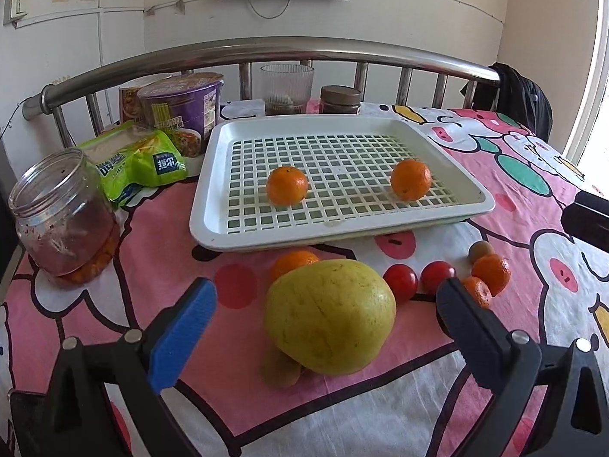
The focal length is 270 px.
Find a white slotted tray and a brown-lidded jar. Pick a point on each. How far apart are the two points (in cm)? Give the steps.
White slotted tray: pixel (208, 225), depth ≈ 20.4 cm
Brown-lidded jar: pixel (340, 100), depth ≈ 41.4 cm
Offset across the image ≈ 22.2 cm
Depth offset = 41.4 - 20.4 = 21.0 cm
Total distance = √(offset across the image² + depth offset²) = √(22.2² + 21.0²) = 30.6 cm
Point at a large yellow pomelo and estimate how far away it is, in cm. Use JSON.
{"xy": [330, 316], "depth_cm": 11.4}
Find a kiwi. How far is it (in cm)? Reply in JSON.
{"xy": [280, 372], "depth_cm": 13.0}
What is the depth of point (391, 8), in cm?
134.0
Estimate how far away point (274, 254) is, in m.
0.226
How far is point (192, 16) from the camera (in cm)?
110.8
